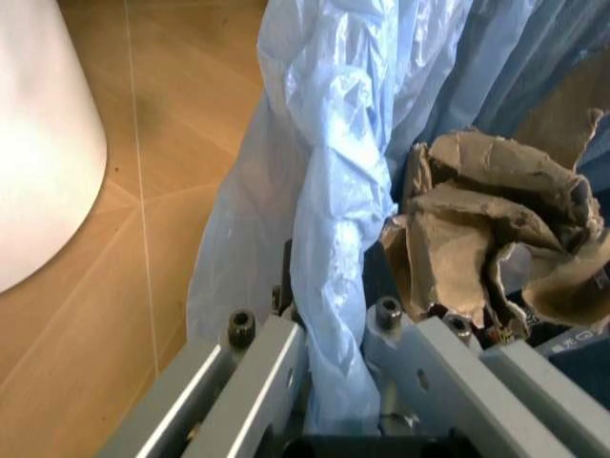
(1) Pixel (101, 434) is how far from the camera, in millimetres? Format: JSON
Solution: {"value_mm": 364}
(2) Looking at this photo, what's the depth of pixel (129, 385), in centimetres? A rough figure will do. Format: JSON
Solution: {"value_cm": 39}
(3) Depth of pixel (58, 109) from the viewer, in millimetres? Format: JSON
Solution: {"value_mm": 366}
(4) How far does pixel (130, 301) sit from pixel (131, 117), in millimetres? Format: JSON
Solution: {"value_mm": 266}
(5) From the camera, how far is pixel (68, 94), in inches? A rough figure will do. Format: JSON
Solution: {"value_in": 15}
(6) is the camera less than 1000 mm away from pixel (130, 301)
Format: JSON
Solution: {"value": true}
